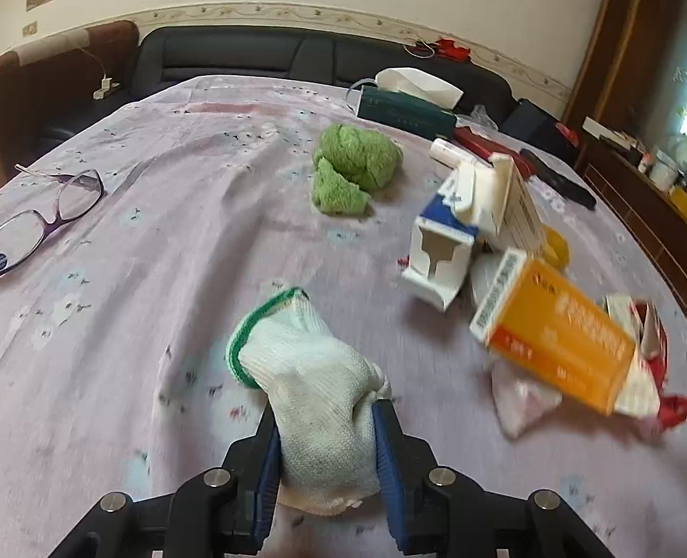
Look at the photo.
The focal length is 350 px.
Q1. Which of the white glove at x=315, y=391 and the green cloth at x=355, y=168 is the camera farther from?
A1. the green cloth

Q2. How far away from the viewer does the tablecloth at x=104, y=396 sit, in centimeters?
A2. 12.8 centimeters

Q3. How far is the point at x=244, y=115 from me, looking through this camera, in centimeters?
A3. 43.4 centimeters

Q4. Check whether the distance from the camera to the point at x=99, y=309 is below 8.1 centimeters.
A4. no

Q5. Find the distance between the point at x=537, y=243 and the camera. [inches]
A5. 9.1 inches

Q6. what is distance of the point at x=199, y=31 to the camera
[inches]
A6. 49.8 inches

